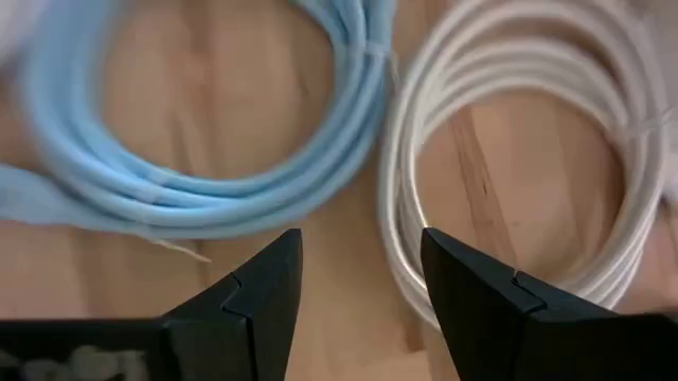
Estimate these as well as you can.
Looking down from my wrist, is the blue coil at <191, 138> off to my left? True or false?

True

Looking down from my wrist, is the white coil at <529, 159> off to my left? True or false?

False

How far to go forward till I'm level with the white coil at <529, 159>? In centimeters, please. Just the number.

6.7

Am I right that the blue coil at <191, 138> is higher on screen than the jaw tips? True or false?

True

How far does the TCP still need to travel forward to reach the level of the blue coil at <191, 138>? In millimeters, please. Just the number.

45

